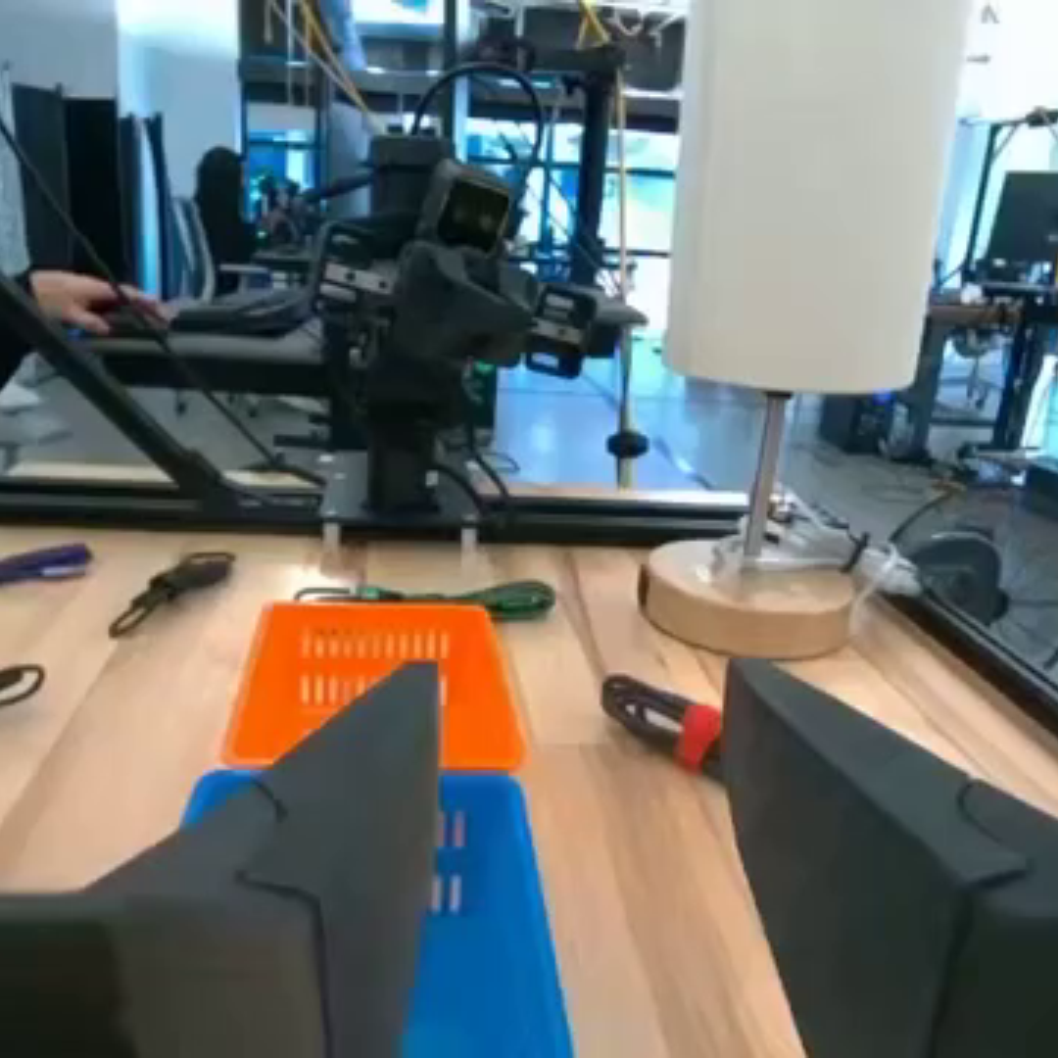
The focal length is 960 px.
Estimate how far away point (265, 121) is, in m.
5.014
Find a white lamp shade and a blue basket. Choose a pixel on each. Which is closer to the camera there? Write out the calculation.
White lamp shade: pixel (818, 74), depth ≈ 49.6 cm
Blue basket: pixel (486, 1000), depth ≈ 28.0 cm
Comparison: 28.0 < 49.6
Closer to the camera: blue basket
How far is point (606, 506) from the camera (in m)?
0.833
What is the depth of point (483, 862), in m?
0.313
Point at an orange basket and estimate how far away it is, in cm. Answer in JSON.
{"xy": [327, 645], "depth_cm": 47.5}
